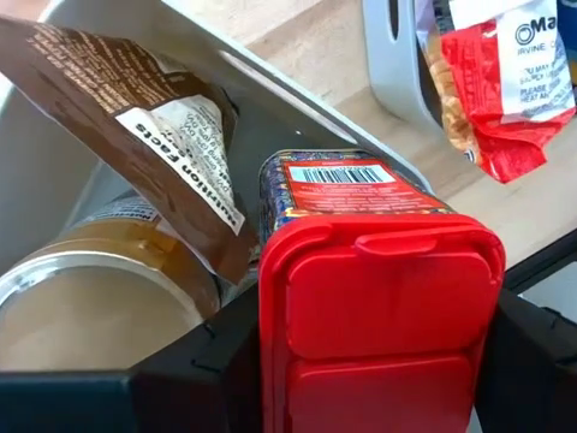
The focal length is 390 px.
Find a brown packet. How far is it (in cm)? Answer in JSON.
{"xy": [77, 83], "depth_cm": 8.1}
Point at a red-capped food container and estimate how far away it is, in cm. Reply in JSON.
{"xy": [381, 282], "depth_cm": 6.7}
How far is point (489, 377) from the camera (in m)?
0.08
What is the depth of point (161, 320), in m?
0.10
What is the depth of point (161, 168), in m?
0.09
